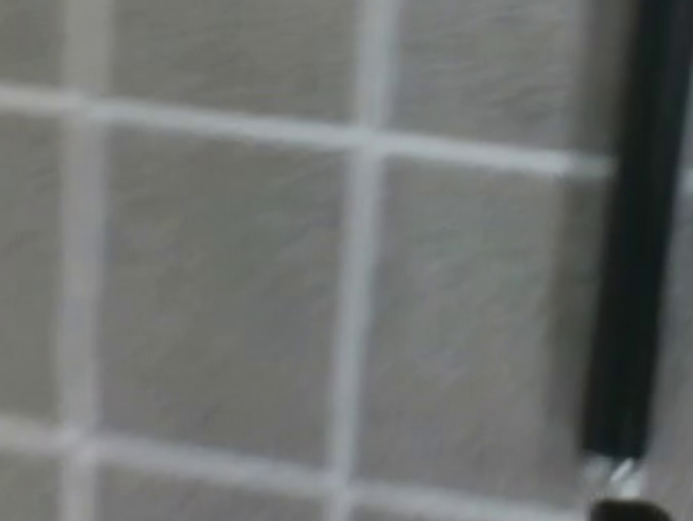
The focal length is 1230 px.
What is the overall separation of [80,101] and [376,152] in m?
0.04

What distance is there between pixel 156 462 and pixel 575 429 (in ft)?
0.21

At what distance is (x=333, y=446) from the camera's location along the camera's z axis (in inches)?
6.88

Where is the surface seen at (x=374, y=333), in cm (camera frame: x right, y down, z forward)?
(0.4, 1.0, 16.9)

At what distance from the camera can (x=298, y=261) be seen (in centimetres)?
17.0

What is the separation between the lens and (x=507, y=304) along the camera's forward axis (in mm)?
161

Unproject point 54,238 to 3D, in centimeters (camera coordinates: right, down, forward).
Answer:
(-4.2, -0.3, 18.2)

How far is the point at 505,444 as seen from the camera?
0.17m

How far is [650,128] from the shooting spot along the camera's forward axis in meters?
0.15

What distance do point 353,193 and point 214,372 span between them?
0.04m

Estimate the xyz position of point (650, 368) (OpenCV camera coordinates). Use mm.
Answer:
(39, 14, 155)

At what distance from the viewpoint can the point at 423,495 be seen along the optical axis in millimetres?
172

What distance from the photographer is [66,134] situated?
0.18m

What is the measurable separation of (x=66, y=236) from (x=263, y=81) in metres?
0.04

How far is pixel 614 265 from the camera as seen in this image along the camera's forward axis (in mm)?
153

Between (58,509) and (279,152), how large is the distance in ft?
0.23

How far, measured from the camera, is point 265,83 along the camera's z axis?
16.6 centimetres

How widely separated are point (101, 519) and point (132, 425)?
1.7cm
